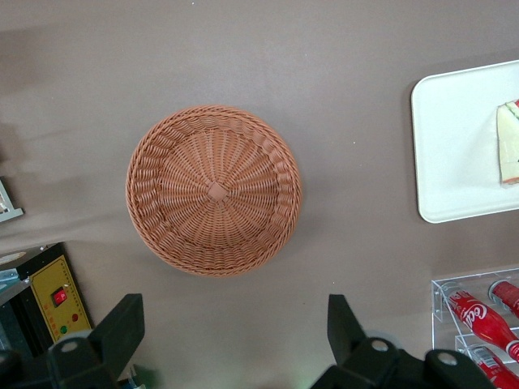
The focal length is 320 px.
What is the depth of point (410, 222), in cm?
59.9
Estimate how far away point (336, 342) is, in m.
0.129
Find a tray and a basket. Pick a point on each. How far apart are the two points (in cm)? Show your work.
Tray: at (454, 147), depth ≈ 56.5 cm
Basket: at (214, 190), depth ≈ 56.6 cm
Gap across the image ≈ 44.0 cm
Depth gap = 56.6 - 56.5 = 0.1 cm
Straight-line distance = √(gap across the image² + depth gap²) = √(44.0² + 0.1²) = 44.0 cm
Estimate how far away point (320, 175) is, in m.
0.576
